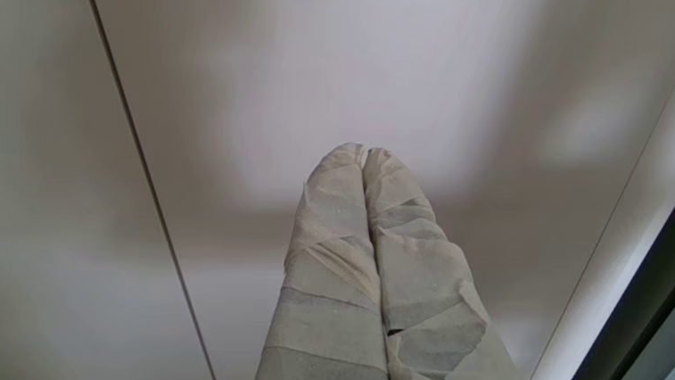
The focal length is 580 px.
Depth-wise, of the point at (50, 290) and the point at (61, 61), the nearer is the point at (61, 61).
The range from the camera to the point at (115, 129) is 0.477 m.
From the viewpoint of this photo, the point at (649, 176) is 0.592 m away.
A straight line from the point at (50, 290) to the point at (649, 176) would be 0.635 m long.
Measured from the camera, the point at (44, 62) is 0.424 m away.
The point at (307, 108) appears at a camera distance of 0.484 m.
Along the camera's viewing axis, the point at (410, 37) is 0.446 m out.
